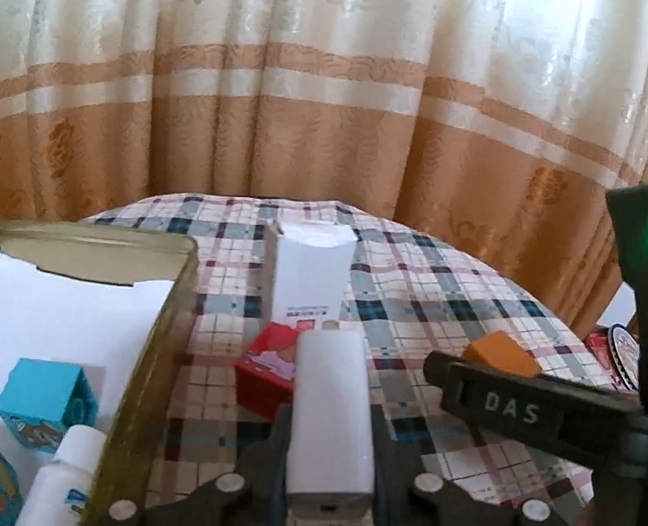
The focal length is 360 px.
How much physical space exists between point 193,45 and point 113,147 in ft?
0.563

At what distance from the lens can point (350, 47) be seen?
0.366 m

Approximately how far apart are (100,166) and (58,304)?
339 millimetres

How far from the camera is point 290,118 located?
0.393 meters

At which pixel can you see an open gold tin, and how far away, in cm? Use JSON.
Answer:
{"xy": [153, 347], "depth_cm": 13.2}

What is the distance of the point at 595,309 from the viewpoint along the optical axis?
23.86 inches

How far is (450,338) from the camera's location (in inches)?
9.70

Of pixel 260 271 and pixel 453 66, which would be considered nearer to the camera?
pixel 260 271

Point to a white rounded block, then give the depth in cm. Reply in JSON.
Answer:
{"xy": [330, 393], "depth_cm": 8.9}

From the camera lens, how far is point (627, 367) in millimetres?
651

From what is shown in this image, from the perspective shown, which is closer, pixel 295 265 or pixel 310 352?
pixel 310 352

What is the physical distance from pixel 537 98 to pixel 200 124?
48.8 centimetres

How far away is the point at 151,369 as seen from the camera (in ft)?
0.419

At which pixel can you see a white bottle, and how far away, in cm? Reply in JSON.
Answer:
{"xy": [60, 486], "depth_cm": 7.4}

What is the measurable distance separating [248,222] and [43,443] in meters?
0.265

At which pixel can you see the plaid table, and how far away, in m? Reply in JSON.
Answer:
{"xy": [455, 301], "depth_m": 0.286}

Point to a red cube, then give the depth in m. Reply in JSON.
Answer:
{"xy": [261, 370], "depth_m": 0.156}

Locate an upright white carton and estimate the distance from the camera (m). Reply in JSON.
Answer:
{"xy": [307, 271], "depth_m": 0.183}

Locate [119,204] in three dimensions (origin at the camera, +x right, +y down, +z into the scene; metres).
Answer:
(-0.289, -0.095, 0.446)

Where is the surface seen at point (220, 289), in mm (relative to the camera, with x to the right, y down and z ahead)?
(-76, 18, 254)

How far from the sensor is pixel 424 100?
0.438 meters

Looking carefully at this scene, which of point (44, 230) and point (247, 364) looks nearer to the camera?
point (247, 364)

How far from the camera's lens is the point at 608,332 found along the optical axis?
2.446 feet
